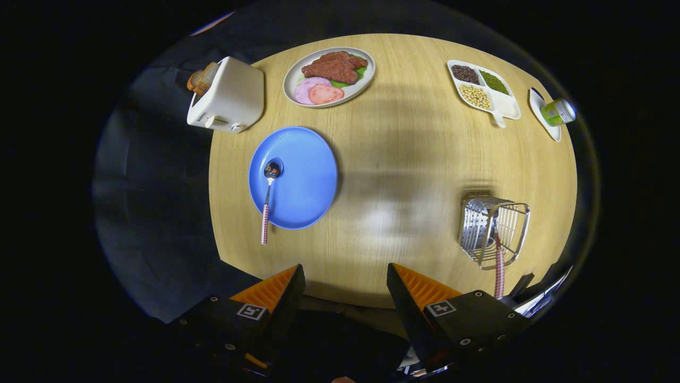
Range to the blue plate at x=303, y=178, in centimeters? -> 31.5 centimeters
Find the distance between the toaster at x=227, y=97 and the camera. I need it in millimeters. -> 215 millimeters
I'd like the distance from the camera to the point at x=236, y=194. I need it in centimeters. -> 38.5 centimeters
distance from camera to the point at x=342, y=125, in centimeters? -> 28.9 centimeters
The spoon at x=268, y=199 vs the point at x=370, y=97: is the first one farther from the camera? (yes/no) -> yes
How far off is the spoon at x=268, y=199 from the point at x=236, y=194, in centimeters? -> 14.6 centimeters
